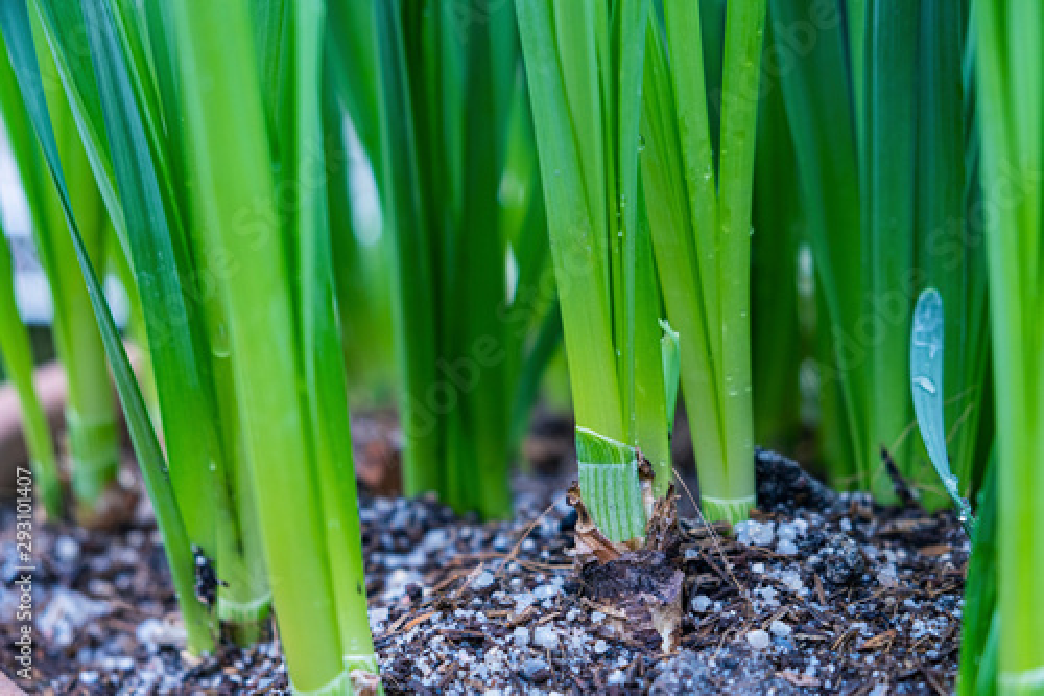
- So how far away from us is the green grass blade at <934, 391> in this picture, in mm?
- 236 mm
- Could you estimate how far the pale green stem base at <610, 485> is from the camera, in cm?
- 23.5 cm
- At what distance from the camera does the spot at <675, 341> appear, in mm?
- 245 mm
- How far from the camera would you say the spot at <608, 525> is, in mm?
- 239 mm
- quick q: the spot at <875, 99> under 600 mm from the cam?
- yes
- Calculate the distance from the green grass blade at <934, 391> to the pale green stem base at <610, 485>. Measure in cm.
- 6.0 cm
